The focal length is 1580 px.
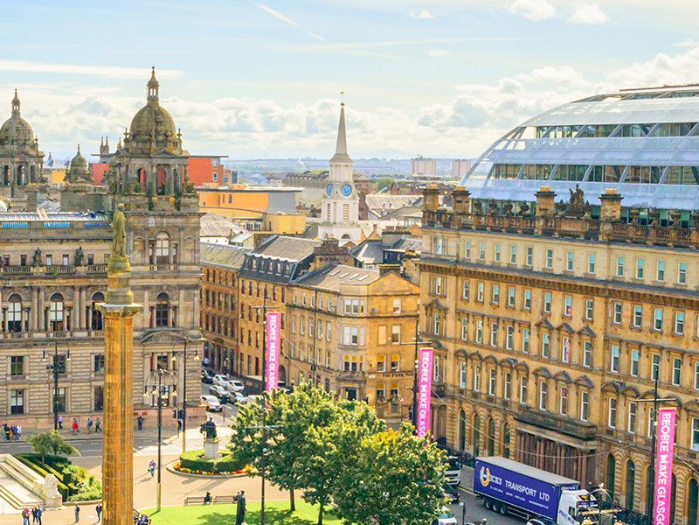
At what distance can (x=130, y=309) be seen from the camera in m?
60.6

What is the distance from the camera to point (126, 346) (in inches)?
2421

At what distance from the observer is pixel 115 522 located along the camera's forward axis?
61.7m

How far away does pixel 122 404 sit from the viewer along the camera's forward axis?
202 feet

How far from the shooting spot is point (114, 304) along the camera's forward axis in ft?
199
